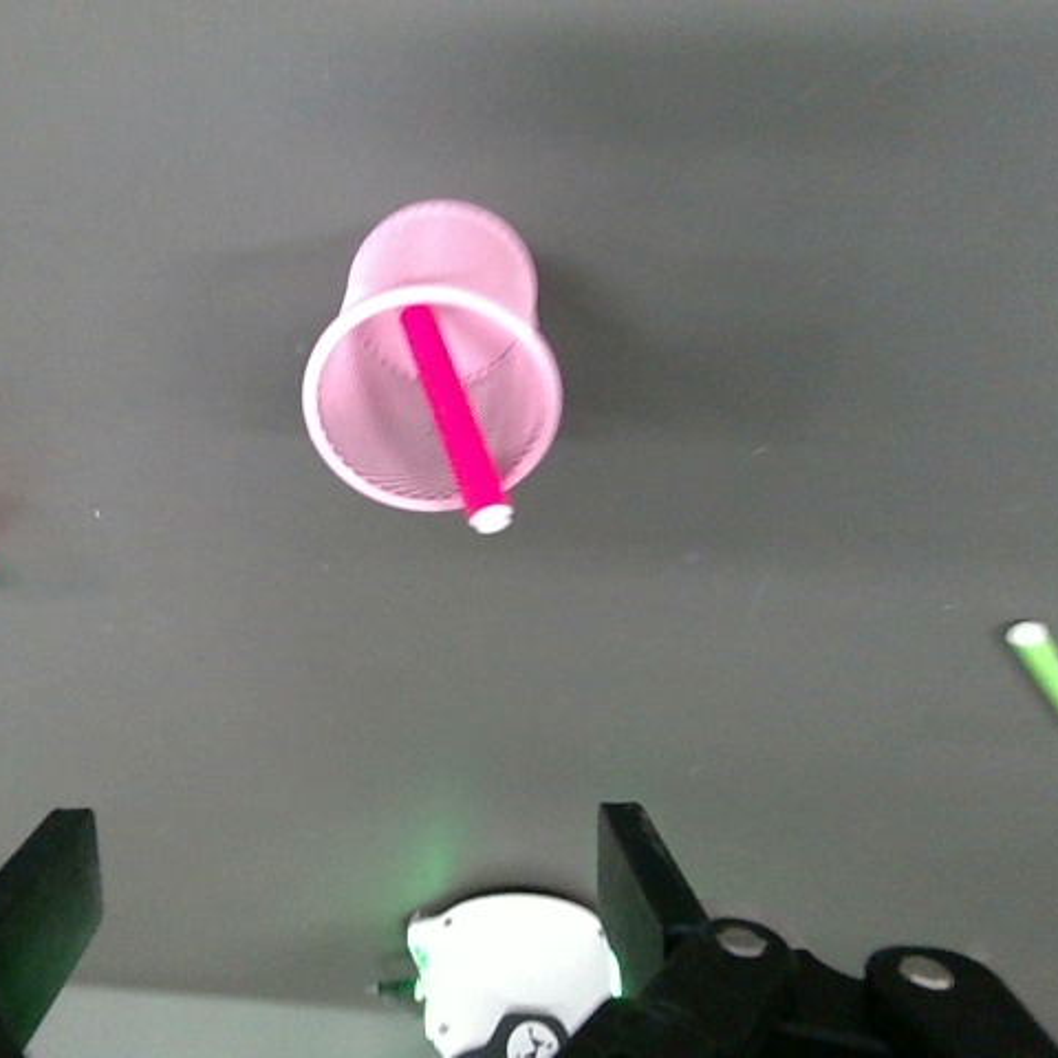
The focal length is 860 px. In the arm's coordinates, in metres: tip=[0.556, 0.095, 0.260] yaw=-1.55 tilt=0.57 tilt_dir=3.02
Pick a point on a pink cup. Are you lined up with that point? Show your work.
Pink cup: at (430, 364)
Going straight down, the gripper lands at: (423, 387)
Error right in the picture ≈ 0.003 m
Error up in the picture ≈ 0.006 m
Picture right, in the arm's axes = (cos(yaw), sin(yaw)) = (cos(-1.55), sin(-1.55)) = (0.021, -1.000)
Picture up, in the arm's axes = (-sin(yaw), cos(yaw)) = (1.000, 0.021)
Move = error right · picture right + error up · picture up = 0.003 · (0.021, -1.000) + 0.006 · (1.000, 0.021) = (0.006, -0.003) m
New position = tip + move = (0.556, 0.095) + (0.006, -0.003) = (0.562, 0.092) m
Length of the move = √(0.006² + (-0.003)²) = 0.007 m
Lined up (within 0.02 m)? 0.007 < 0.02, so yes
